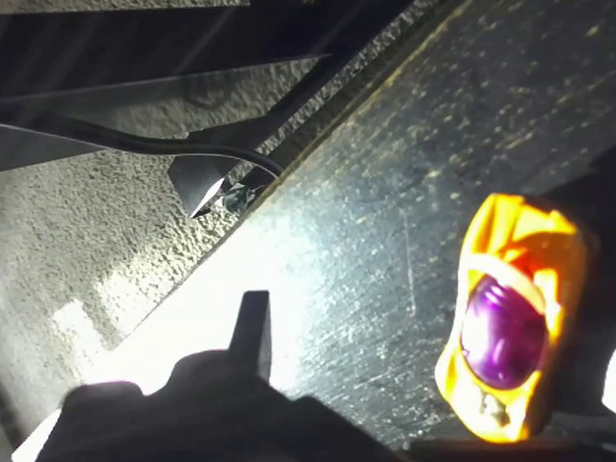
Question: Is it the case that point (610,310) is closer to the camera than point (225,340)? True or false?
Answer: True.

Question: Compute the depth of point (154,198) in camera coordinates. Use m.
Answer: Around 1.067 m.

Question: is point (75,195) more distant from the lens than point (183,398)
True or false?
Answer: True.

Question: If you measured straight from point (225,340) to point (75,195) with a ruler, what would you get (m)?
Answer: About 1.099 m.

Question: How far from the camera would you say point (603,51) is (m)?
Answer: It's about 0.130 m away.

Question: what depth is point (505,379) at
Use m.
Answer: I'd say 0.148 m.

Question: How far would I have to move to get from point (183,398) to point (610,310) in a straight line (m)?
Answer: Estimated: 0.105 m.

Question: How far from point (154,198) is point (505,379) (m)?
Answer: Just about 0.978 m.

